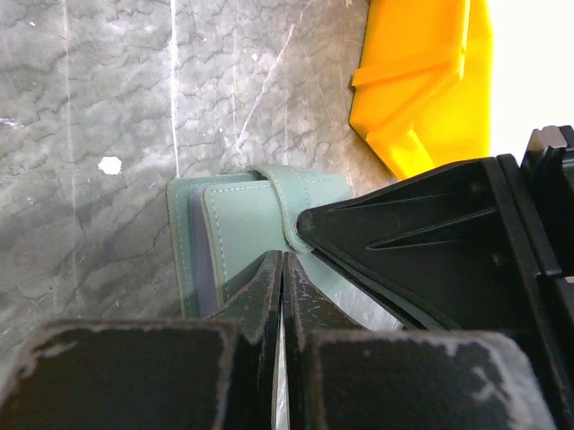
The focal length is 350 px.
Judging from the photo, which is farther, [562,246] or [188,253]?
[188,253]

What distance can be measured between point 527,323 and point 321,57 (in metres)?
0.20

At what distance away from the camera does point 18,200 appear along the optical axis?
0.10 metres

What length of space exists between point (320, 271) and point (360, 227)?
0.05 metres

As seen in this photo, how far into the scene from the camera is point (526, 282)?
99 millimetres

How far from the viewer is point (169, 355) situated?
0.103ft

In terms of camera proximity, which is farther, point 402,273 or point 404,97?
point 404,97

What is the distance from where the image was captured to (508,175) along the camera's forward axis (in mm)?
120

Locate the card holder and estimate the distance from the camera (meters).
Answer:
[243, 219], 0.139 meters

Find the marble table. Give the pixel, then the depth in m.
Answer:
(90,107), 0.115 m

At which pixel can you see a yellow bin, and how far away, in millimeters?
(430,90), 215 millimeters

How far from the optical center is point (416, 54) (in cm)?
22.8

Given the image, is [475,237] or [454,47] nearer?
[475,237]

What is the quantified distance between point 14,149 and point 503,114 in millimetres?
567

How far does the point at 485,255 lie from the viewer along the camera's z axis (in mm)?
122

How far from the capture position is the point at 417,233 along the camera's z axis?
0.13 metres

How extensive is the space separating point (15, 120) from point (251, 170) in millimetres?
93

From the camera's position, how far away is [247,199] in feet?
0.47

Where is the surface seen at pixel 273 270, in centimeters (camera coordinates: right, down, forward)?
(-0.4, 1.8, 12.2)

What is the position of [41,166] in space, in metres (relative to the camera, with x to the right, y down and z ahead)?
(-0.073, -0.015, 0.104)
